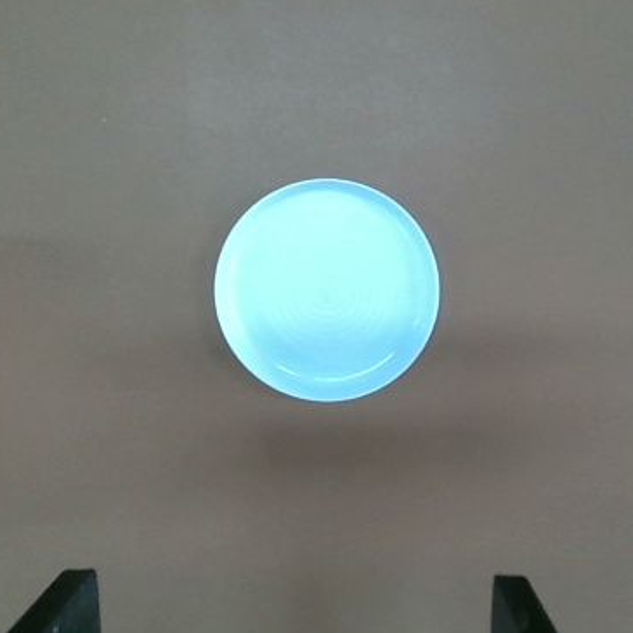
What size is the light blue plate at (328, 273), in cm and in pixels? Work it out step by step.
Real span ≈ 18.5 cm
Edge pixels: (326, 179), (326, 401)
Apparent span = 401 - 179 = 222 px
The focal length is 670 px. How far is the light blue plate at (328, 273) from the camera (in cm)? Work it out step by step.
Depth = focal length × real span / apparent span = 670 × 18.5 / 222 = 55.8 cm
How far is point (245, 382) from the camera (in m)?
0.59
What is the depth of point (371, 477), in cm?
60.8
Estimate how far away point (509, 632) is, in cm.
13.3
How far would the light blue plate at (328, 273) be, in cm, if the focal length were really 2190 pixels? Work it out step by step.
Depth = focal length × real span / apparent span = 2190 × 18.5 / 222 = 182.5 cm
